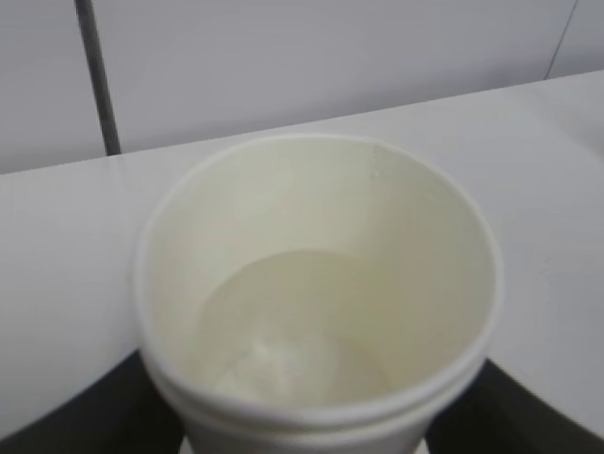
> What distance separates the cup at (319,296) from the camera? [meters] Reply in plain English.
The estimated depth of the cup at (319,296) from the camera is 0.147 meters.
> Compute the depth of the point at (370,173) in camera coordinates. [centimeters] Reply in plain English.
In this image, the depth of the point at (370,173) is roughly 12.0 centimeters.
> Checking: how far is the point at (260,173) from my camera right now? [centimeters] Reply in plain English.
From where the picture was taken, the point at (260,173) is about 11.9 centimeters away.
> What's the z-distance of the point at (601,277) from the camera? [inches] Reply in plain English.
From where the picture was taken, the point at (601,277) is about 9.3 inches away.
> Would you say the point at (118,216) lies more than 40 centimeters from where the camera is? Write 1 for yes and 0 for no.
0
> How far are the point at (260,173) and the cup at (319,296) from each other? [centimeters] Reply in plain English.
The estimated distance from the cup at (319,296) to the point at (260,173) is 4.7 centimeters.
